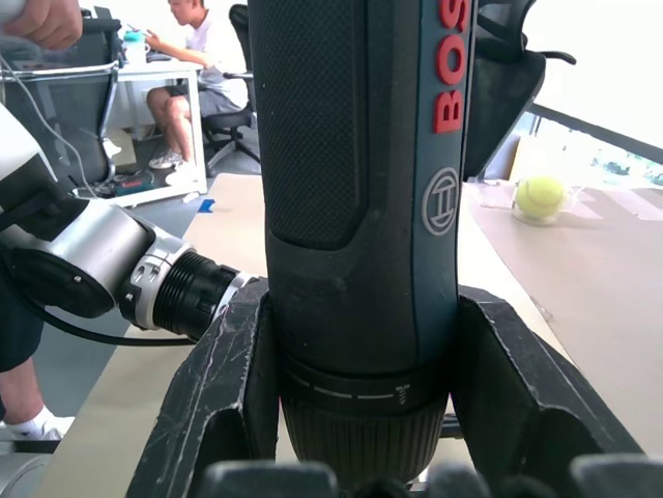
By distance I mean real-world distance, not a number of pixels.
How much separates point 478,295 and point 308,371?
0.037 meters

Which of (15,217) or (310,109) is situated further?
(15,217)

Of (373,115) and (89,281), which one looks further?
(89,281)

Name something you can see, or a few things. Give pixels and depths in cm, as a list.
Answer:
- barrel (363, 209): 6.3 cm

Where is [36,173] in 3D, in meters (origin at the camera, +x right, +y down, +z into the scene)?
(-0.189, -0.043, 0.251)

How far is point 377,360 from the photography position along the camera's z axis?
0.072m

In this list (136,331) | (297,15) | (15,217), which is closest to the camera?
(297,15)

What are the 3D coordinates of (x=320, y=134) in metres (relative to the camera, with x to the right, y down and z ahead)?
(-0.002, -0.017, 0.062)

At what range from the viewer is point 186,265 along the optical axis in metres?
0.274

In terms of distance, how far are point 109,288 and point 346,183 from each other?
24.9 cm

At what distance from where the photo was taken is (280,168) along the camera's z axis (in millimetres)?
67

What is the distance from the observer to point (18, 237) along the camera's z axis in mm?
249

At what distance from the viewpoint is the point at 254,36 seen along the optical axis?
6.4 cm

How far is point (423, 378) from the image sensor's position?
7.7 centimetres

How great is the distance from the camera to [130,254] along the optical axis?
27.2 centimetres

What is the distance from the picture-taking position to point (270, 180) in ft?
0.226

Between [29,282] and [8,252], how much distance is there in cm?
2.2
